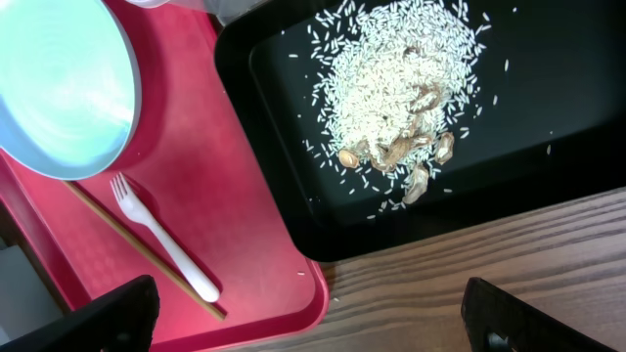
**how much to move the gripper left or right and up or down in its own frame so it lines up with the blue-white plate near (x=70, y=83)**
left by 0.220 meters and up by 0.028 meters

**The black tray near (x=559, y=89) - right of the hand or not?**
yes

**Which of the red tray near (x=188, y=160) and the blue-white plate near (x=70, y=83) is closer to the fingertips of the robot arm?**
the red tray

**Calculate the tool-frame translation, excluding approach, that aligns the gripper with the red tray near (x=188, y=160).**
left by 0.112 meters and down by 0.036 meters

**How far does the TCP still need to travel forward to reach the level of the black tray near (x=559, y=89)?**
0.149 meters

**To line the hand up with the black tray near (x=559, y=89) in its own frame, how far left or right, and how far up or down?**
right by 0.170 meters and up by 0.036 meters

